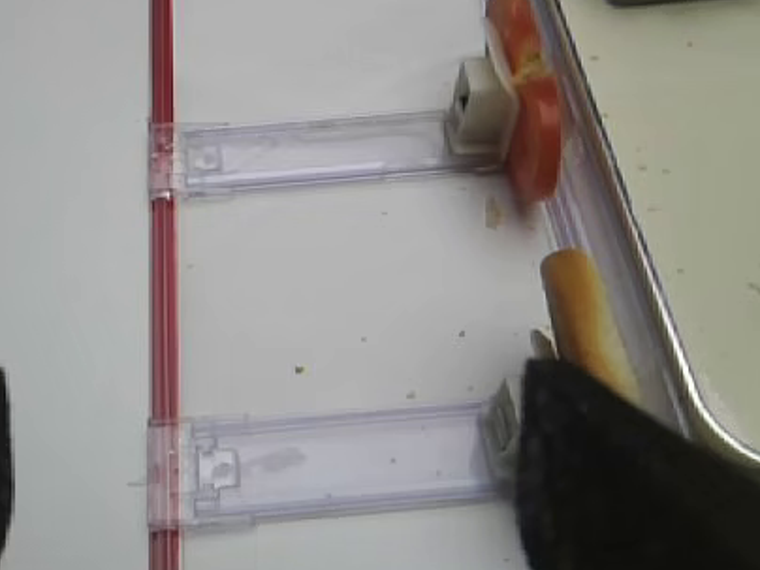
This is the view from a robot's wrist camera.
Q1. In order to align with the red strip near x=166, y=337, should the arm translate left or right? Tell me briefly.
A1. Left!

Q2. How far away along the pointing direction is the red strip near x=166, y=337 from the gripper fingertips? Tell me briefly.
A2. 21.7 centimeters in the pointing direction.

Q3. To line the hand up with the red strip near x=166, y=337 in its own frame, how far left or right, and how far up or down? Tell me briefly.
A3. Shift 3.5 centimeters to the left and 10.7 centimeters down.

